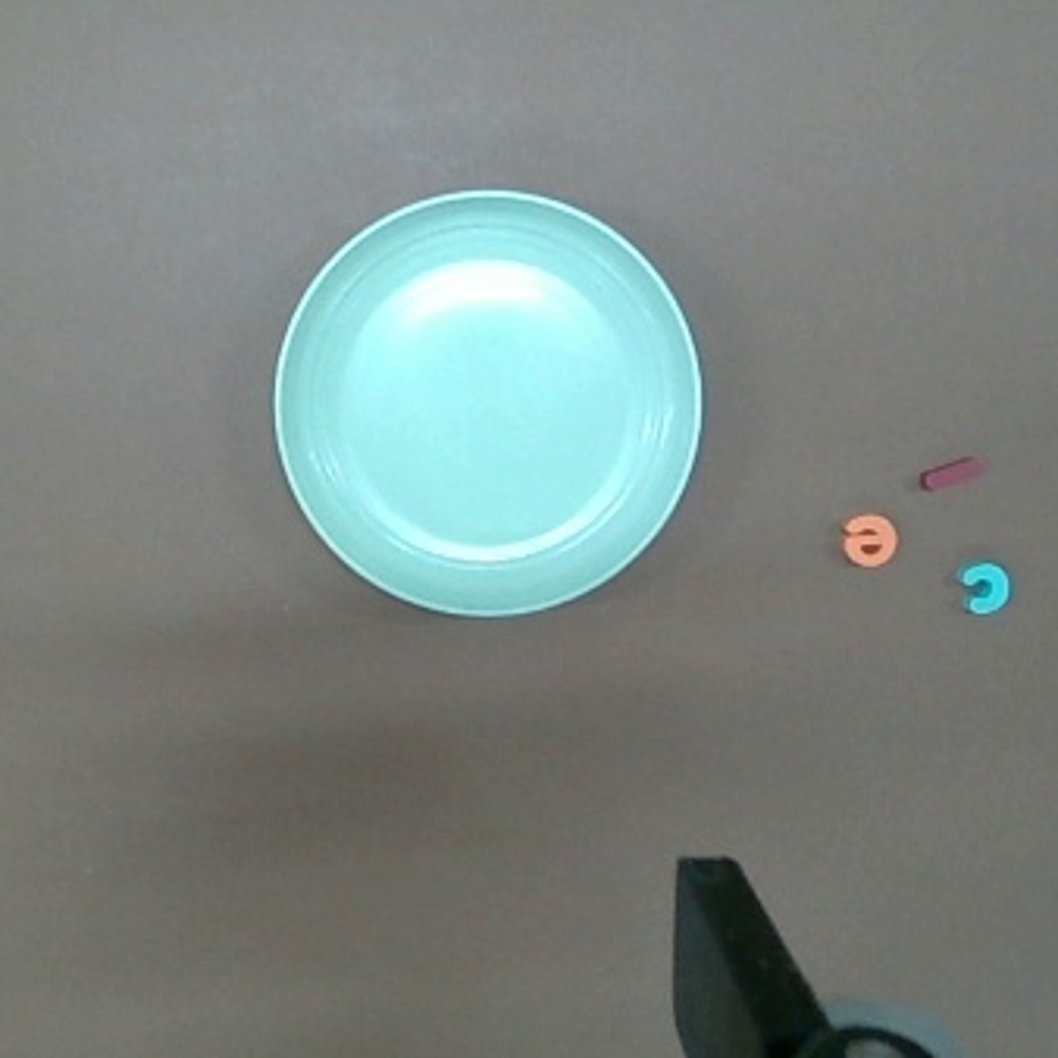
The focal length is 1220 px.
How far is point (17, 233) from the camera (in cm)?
58.0
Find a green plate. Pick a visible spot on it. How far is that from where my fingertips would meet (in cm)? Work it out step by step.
Where the fingertips would meet: at (321, 886), depth ≈ 16.4 cm
Green plate: at (489, 374), depth ≈ 57.8 cm
Ahead = object depth − fingertip depth = 57.8 − 16.4 = 41.4 cm
Right of the fingertips ≈ 5.4 cm
Down from the fingertips ≈ -8.8 cm
Distance = √(ahead² + right² + down²) = √(41.4² + 5.4² + (-8.8)²) = 42.7 cm
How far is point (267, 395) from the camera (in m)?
0.586
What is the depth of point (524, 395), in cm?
57.8
